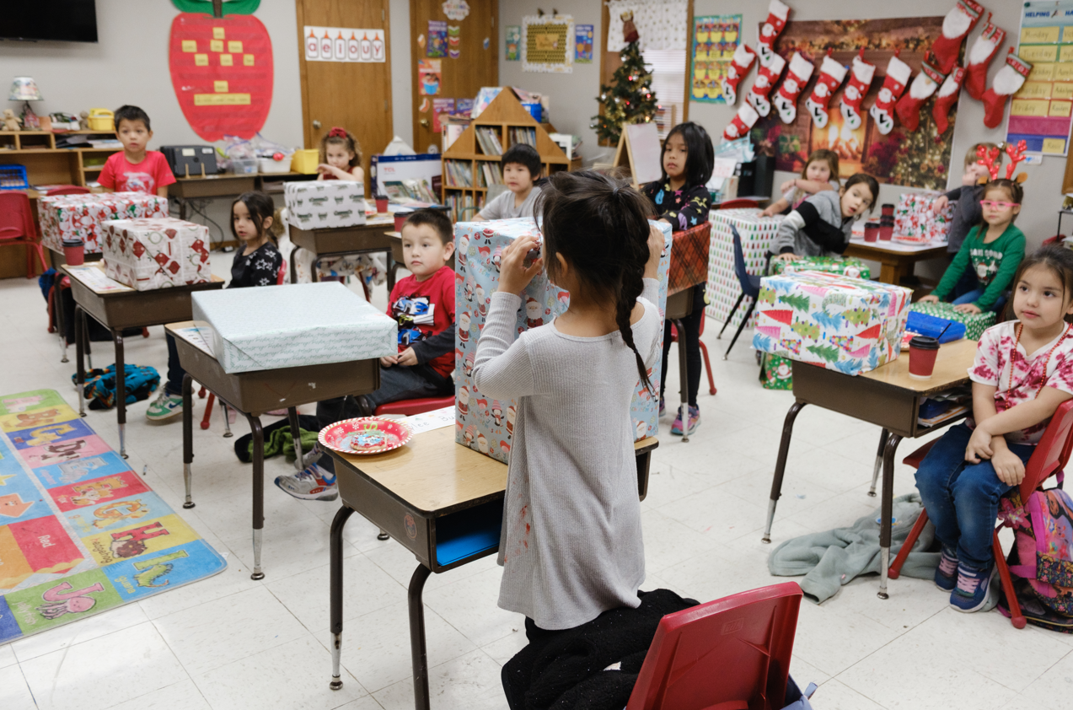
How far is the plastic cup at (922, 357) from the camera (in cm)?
251.8
